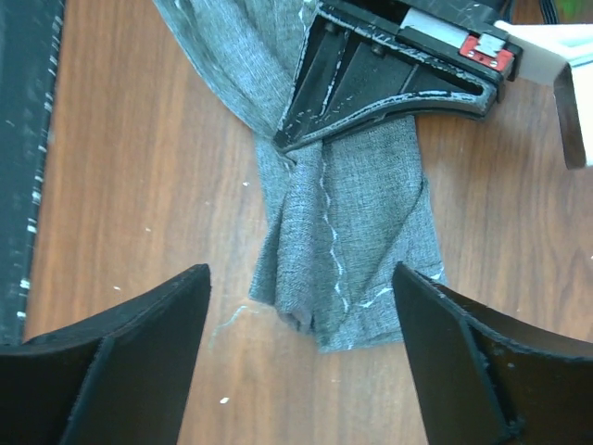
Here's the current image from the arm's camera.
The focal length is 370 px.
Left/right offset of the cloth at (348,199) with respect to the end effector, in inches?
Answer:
1.2 to the right
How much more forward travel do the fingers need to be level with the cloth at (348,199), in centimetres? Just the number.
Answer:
8.2
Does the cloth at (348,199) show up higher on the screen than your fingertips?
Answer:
yes
